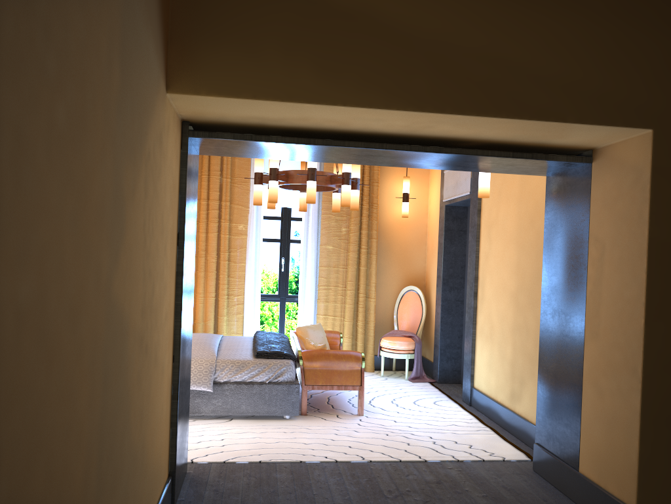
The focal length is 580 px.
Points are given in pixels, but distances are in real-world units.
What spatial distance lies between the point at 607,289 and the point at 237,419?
3.25m

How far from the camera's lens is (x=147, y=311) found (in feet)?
8.06

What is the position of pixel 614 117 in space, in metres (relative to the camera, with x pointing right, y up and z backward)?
(1.45, 0.76, -3.02)

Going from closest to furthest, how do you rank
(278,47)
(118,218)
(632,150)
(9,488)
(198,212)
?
(9,488) < (118,218) < (278,47) < (632,150) < (198,212)

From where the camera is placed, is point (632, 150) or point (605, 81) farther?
point (632, 150)

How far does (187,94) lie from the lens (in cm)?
274

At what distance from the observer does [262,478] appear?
382cm

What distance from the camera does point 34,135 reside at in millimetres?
1179

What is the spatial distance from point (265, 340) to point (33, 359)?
4612 mm

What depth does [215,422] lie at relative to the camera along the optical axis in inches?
197

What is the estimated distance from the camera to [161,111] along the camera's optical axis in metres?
2.62

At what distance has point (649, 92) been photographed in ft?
9.98

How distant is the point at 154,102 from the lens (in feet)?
8.05

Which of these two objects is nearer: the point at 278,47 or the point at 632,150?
the point at 278,47

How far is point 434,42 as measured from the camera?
289 centimetres

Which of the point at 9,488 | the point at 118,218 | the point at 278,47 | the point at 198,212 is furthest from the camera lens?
the point at 198,212

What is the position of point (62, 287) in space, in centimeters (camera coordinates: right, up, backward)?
(-65, -6, -138)

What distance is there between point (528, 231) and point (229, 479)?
307 cm

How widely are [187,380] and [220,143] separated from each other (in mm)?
1502

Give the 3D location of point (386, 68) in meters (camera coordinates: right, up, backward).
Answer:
(0.25, 0.96, -2.86)

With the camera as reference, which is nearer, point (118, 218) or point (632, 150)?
point (118, 218)

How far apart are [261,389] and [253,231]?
2.75 metres

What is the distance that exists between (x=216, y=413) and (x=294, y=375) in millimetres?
748
